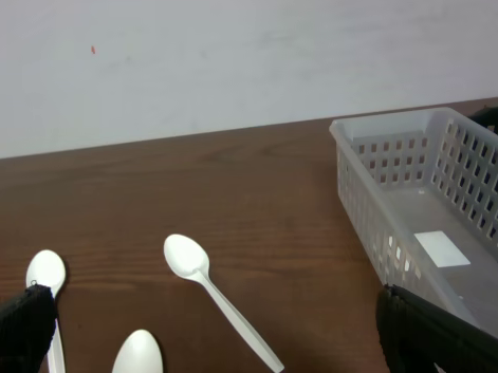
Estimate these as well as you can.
(1) Move the end effector until it points at the white plastic spoon at (142, 342) — how far in each direction, sideways and vertical?
Solution: 5.3 centimetres to the left, then 15.5 centimetres down
(2) How far in front of the end effector tip, along its axis, is the white plastic spoon at (142, 342)?
Solution: ~11.2 centimetres
